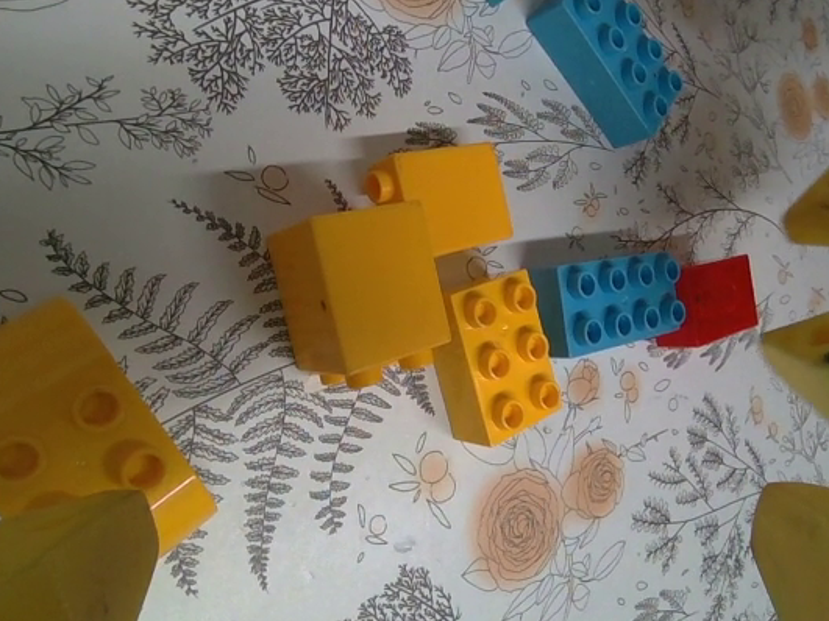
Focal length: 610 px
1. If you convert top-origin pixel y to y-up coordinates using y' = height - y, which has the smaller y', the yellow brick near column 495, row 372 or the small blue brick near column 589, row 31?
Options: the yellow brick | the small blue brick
the yellow brick
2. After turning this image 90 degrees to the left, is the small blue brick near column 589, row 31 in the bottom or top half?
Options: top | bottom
top
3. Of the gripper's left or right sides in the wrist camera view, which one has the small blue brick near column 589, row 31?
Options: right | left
right
